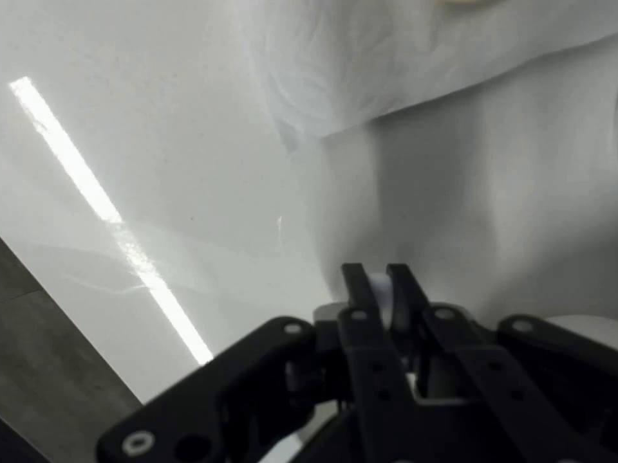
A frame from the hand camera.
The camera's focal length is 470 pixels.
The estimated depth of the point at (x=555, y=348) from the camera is 11.2 centimeters.
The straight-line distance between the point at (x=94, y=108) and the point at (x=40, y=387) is 165.1 centimeters.
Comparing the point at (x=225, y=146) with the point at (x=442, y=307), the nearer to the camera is the point at (x=442, y=307).
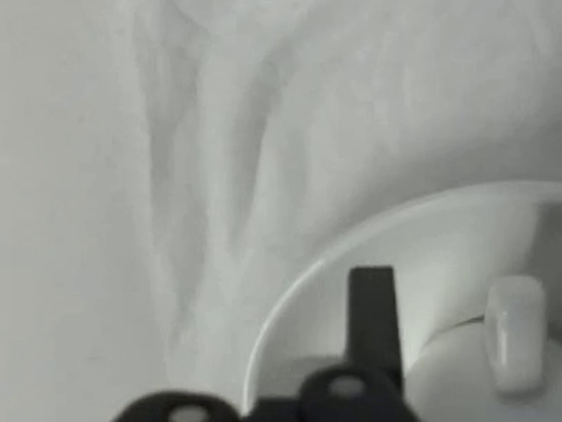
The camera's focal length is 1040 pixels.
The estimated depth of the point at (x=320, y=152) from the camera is 21.8 centimeters.
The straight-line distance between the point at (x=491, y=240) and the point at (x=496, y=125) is 2.5 centimeters.
